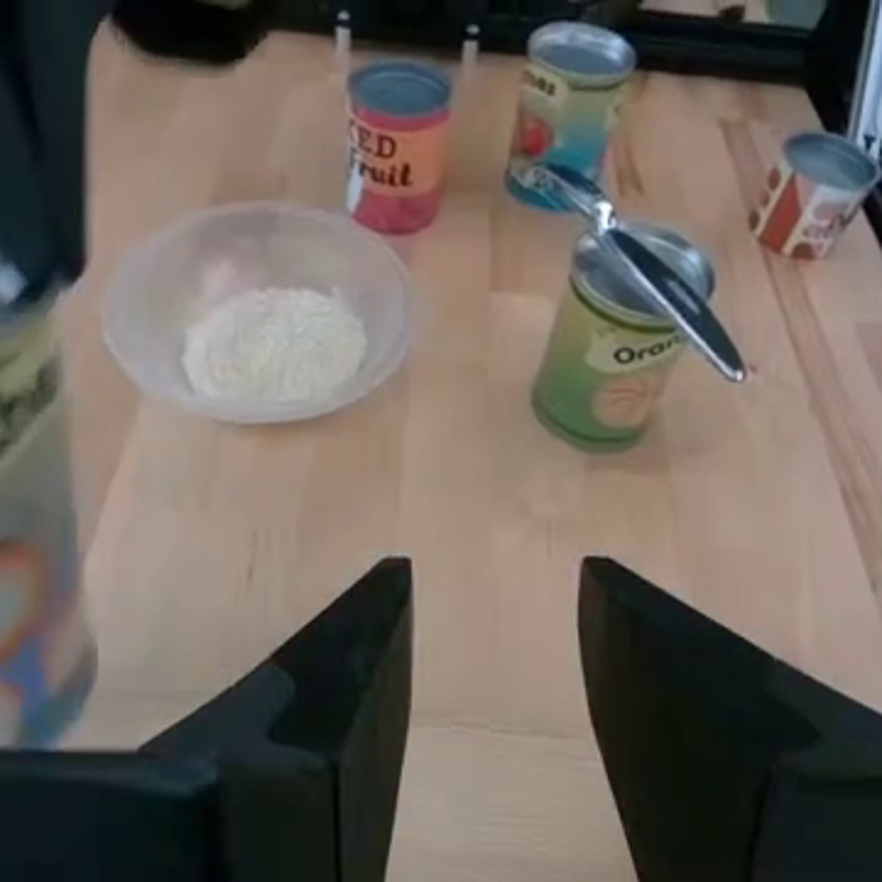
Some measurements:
how far forward along the gripper's pointing direction is the green can at 616,344 relative to the finger tips 0.263 m
Quick one: lateral offset from the jaws to the bowl at 246,246? left: 0.110 m
Camera distance of the bowl at 246,246? 0.454 m
Does aligning the hand with the green can at 616,344 involve moving right? Write 1 for yes and 0 for no. 1
